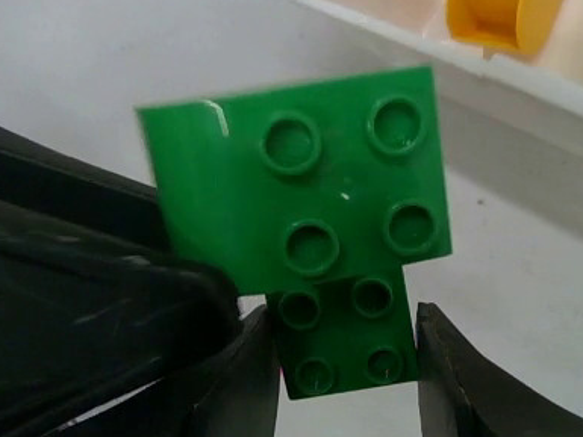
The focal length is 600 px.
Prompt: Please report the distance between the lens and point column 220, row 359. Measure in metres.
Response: ~0.107 metres

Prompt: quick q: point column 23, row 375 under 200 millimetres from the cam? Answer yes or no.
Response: Yes

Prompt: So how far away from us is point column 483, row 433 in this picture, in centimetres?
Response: ~6.7 centimetres

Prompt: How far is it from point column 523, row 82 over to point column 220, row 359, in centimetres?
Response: ~10.4 centimetres

